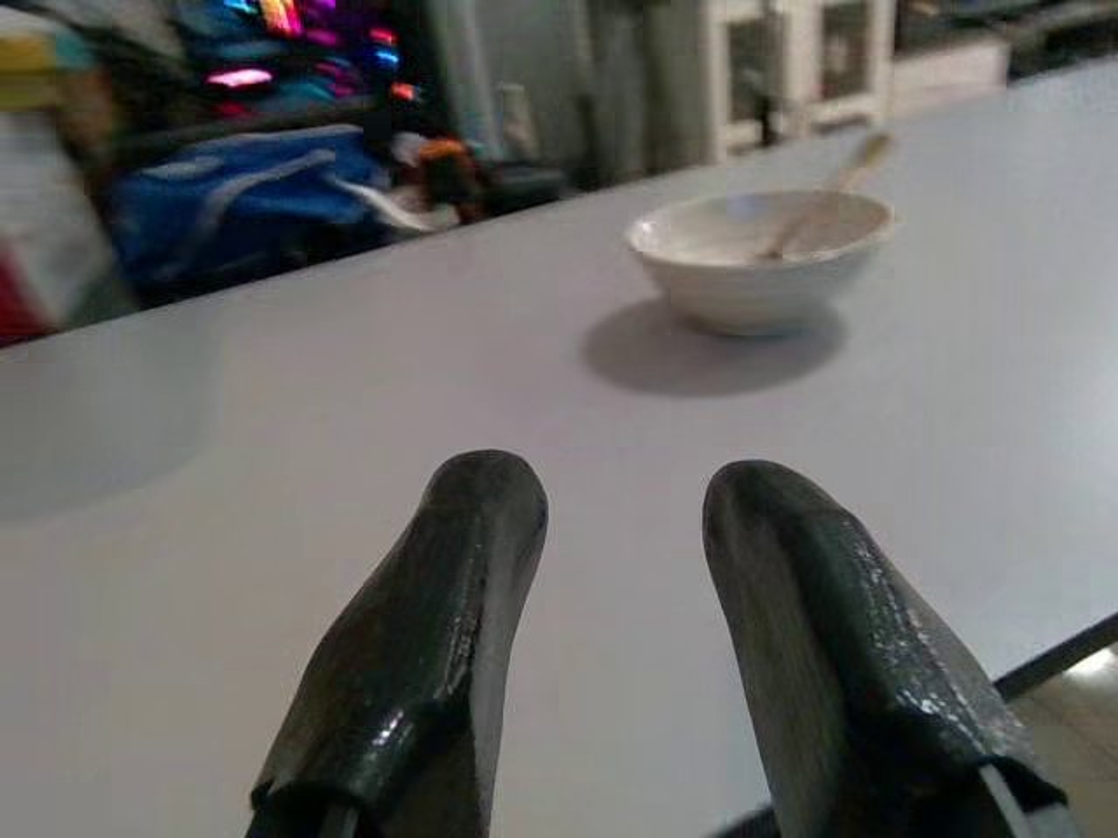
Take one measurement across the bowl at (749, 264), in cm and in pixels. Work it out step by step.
True size ≈ 12.5 cm
Edges: (647, 272), (872, 256)
Size in pixels = √((872 - 647)² + (272 - 256)²) = 226 px
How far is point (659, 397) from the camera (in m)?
0.399
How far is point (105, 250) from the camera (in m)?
0.922
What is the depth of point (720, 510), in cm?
10.0
